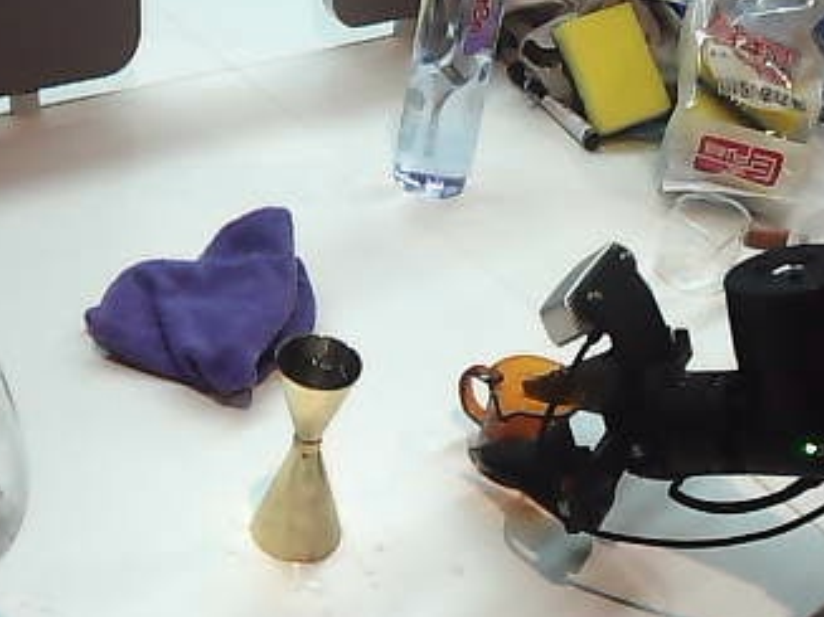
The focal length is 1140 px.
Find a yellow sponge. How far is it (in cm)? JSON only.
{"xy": [623, 94], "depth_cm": 102.3}
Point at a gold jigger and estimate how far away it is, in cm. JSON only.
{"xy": [293, 527], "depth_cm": 62.9}
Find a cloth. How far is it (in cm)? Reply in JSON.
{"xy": [202, 321], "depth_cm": 72.6}
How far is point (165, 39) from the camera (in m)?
1.071
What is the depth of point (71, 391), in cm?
71.5
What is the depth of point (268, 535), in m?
0.637
